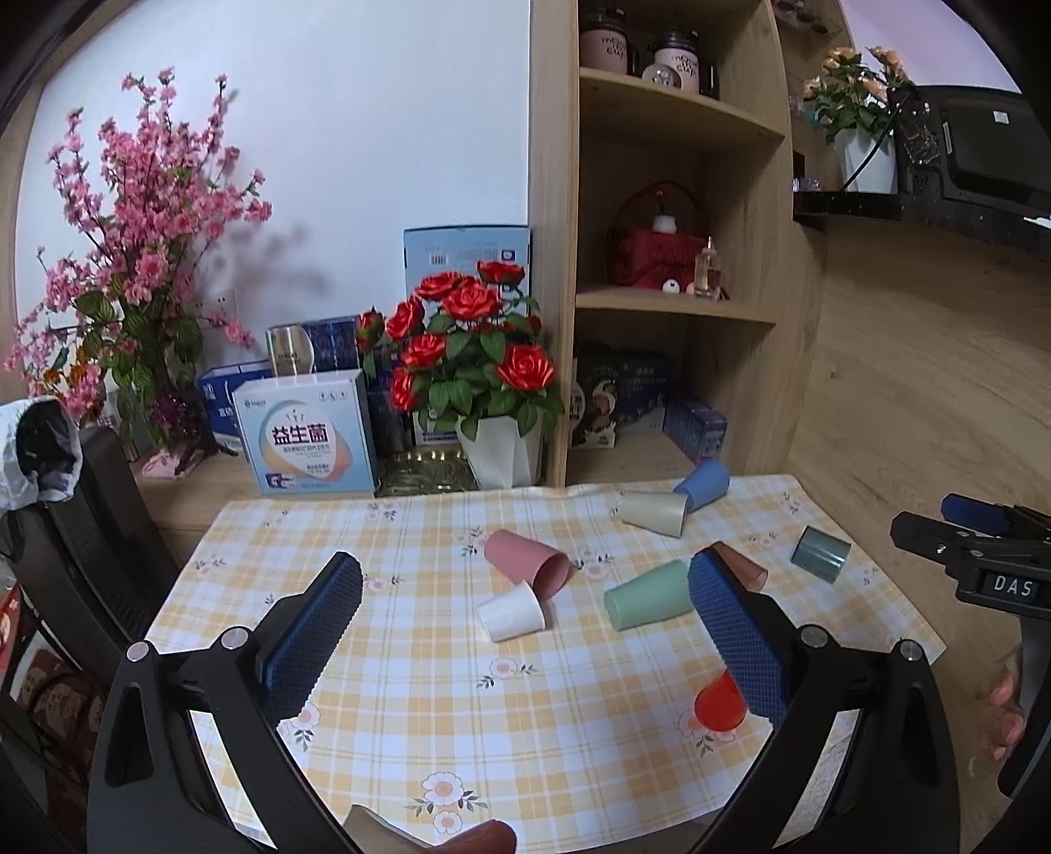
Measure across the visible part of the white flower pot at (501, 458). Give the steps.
Actual size ≈ 13.0 cm
Edge pixels: (467, 456), (539, 448)
Size in pixels = sqrt((539 - 467)^2 + (456 - 448)^2) = 72 px
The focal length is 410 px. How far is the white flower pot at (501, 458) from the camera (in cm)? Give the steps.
Distance = focal length * actual size / size in pixels = 410 * 13.0 / 72 = 74.0 cm
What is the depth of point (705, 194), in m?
0.784
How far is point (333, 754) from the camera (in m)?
0.284
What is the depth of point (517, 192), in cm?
82.1
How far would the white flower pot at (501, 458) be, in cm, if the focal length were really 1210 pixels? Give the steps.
Distance = focal length * actual size / size in pixels = 1210 * 13.0 / 72 = 218.5 cm
